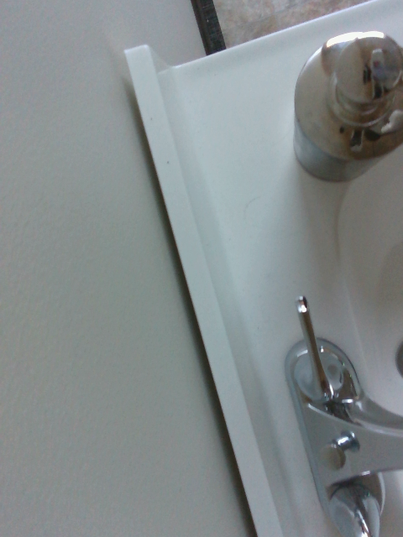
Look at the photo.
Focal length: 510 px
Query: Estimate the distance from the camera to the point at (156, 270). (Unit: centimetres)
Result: About 33.2 centimetres
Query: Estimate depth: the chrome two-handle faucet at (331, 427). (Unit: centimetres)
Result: About 37.0 centimetres
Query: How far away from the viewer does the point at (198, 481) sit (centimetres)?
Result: About 31.1 centimetres
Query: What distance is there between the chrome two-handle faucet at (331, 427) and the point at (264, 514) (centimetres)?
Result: About 7.6 centimetres
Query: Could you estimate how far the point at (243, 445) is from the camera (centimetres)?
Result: About 35.9 centimetres
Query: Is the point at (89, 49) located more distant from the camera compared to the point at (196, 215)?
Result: Nope
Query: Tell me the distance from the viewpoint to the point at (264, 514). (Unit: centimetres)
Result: About 35.9 centimetres
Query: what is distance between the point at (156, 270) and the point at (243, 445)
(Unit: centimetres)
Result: About 13.9 centimetres
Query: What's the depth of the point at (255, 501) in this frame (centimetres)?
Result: About 35.9 centimetres
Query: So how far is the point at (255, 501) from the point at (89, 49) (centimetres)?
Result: About 32.0 centimetres
